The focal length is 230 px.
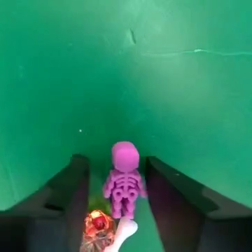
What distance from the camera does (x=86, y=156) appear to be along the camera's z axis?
0.09 m

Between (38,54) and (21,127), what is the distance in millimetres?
30

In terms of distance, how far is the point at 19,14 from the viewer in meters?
0.08

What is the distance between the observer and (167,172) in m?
0.09

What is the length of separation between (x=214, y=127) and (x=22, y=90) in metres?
0.08

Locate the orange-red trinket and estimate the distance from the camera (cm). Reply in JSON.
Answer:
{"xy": [98, 225], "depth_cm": 10.3}

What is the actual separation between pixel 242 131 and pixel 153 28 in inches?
2.11

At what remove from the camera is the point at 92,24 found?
0.08 metres

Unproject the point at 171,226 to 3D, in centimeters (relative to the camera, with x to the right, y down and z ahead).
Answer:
(1.5, 3.4, 7.9)

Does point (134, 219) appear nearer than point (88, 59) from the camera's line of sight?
No

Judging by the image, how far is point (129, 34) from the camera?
0.09 metres

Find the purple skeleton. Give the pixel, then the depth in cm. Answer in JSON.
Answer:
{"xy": [123, 180], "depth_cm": 9.5}

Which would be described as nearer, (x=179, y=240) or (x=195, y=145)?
(x=179, y=240)

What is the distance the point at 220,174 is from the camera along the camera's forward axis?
99mm

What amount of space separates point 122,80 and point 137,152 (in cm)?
2.9

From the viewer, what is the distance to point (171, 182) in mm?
79

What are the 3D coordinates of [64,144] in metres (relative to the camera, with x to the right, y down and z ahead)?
(-0.026, 0.008, 0.091)

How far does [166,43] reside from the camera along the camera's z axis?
0.09 metres
